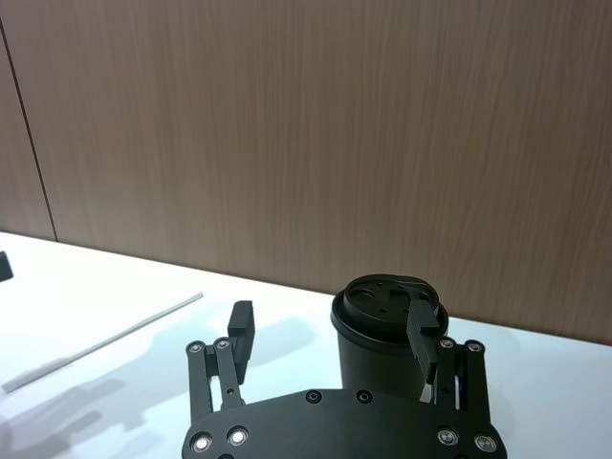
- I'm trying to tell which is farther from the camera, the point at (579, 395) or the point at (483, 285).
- That would be the point at (483, 285).
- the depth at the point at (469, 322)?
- The camera is 17.3 inches from the point at (469, 322).
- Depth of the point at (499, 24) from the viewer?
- Close to 13.2 inches.
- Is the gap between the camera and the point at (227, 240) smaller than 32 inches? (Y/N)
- Y
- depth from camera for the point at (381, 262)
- Around 18.1 inches.
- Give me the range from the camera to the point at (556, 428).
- It's about 12.2 inches away.
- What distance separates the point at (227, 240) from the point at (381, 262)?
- Close to 8.3 inches.
